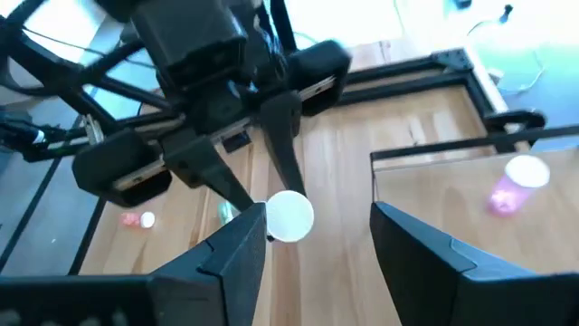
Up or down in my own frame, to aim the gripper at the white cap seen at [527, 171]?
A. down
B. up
A.
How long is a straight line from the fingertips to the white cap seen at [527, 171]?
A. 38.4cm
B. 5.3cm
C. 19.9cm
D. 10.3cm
C.
